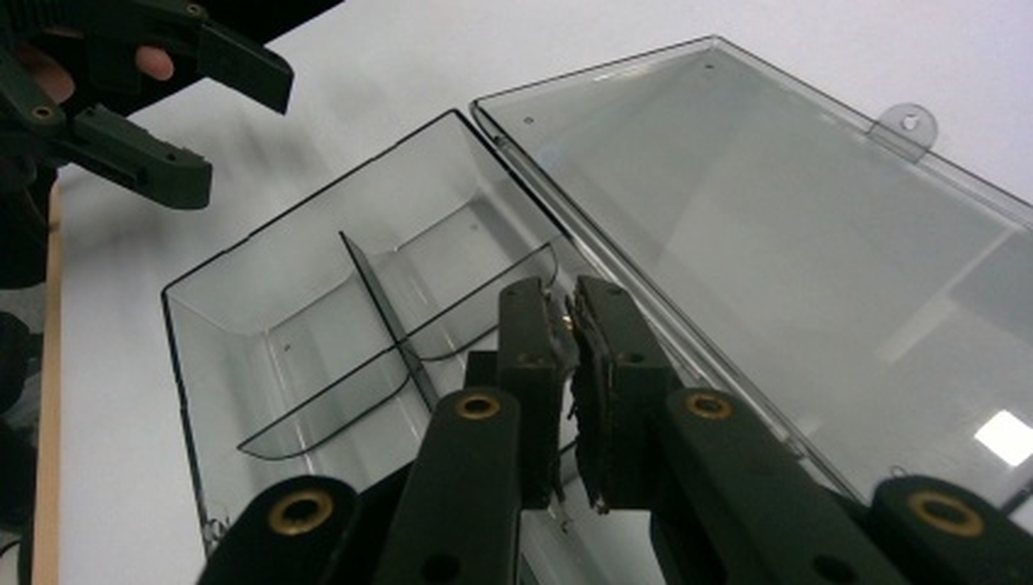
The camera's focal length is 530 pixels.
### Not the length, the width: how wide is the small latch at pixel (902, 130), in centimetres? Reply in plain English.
From the image, the width of the small latch at pixel (902, 130) is estimated at 1.9 centimetres.

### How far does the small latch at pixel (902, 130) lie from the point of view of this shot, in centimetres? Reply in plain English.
The small latch at pixel (902, 130) has a depth from the camera of 18.9 centimetres.

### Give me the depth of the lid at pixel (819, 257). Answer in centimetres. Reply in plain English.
The camera is separated from the lid at pixel (819, 257) by 17.3 centimetres.

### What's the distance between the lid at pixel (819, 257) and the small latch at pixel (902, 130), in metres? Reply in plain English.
Straight-line distance, the lid at pixel (819, 257) to the small latch at pixel (902, 130): 0.064 metres.

